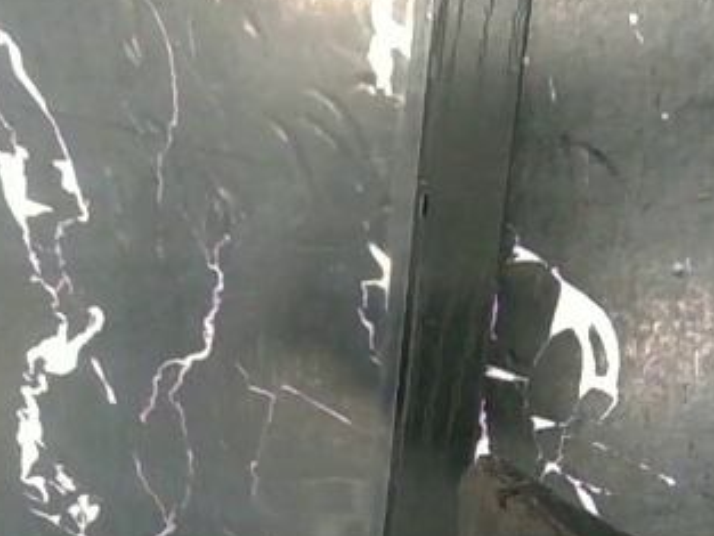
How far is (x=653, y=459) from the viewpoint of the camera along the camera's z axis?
21.4cm

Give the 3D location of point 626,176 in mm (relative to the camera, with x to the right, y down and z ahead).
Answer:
(52, -17, 203)

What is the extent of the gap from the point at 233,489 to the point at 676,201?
0.11m

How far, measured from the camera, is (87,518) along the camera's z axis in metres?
0.23

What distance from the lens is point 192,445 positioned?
22.4cm

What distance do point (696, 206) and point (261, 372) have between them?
0.10 m

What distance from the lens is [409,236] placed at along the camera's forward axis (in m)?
0.21

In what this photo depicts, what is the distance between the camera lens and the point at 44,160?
8.44 inches

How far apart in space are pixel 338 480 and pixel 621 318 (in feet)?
0.23

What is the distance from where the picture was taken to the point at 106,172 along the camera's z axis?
0.21 metres

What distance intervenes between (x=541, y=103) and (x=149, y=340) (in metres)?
0.10

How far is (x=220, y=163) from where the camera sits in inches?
8.29

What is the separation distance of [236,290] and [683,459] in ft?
0.33

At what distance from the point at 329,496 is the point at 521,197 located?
0.257 ft

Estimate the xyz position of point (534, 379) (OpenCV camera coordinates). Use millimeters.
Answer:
(37, 24, 213)

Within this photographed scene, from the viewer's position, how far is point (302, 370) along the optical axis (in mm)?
218

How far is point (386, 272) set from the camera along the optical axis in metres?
0.21

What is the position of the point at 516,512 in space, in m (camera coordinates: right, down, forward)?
(0.019, 0.029, 0.118)
